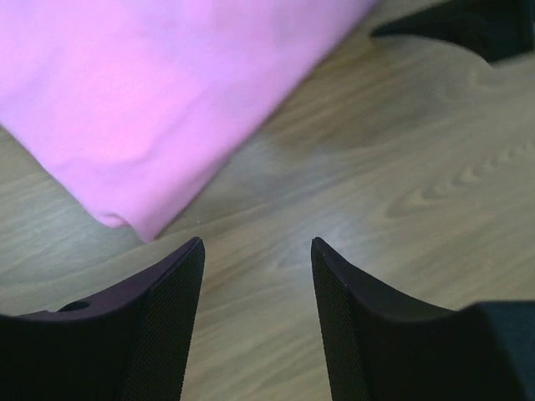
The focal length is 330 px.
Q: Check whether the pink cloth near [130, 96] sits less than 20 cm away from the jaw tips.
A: Yes
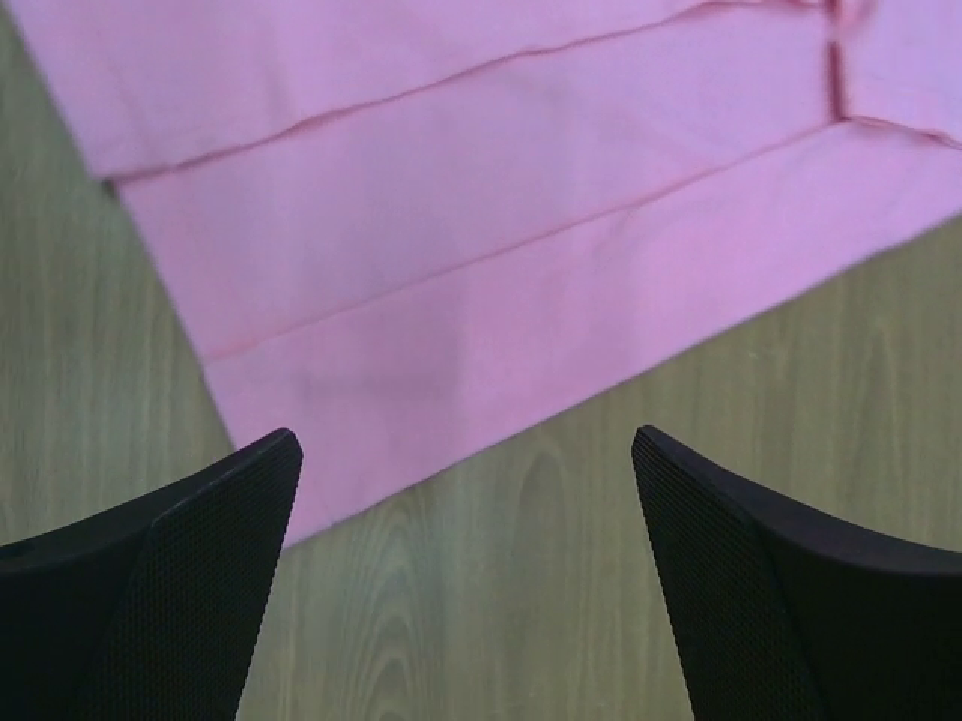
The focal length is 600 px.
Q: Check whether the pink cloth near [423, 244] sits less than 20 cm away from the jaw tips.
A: Yes
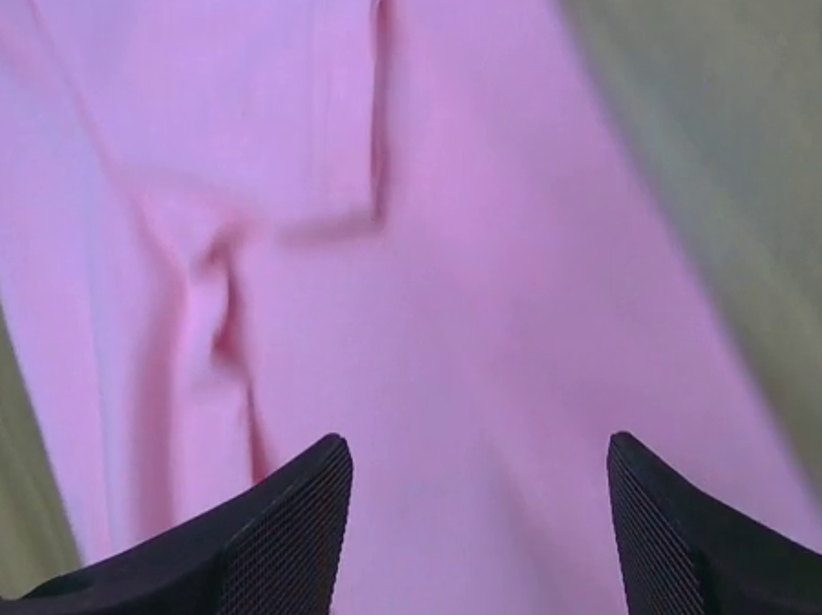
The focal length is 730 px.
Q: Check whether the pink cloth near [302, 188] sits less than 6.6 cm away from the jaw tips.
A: No
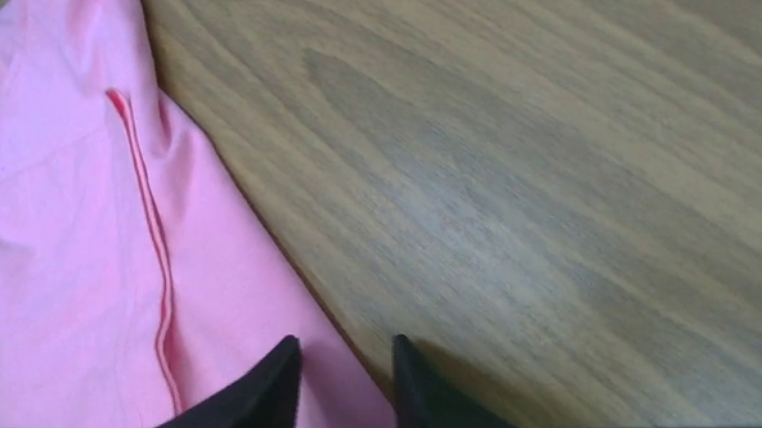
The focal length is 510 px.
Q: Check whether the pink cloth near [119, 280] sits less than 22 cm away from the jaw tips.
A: Yes
